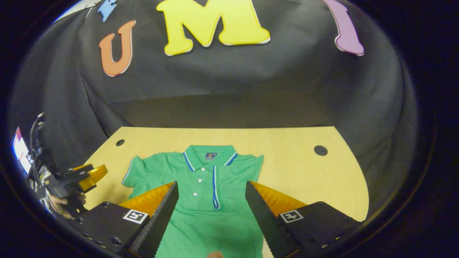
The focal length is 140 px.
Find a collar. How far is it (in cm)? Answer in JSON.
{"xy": [223, 160], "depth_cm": 39.1}
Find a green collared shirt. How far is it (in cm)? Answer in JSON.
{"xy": [213, 226], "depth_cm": 21.5}
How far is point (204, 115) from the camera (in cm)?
52.0
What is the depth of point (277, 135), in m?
0.47
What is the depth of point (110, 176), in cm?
36.5
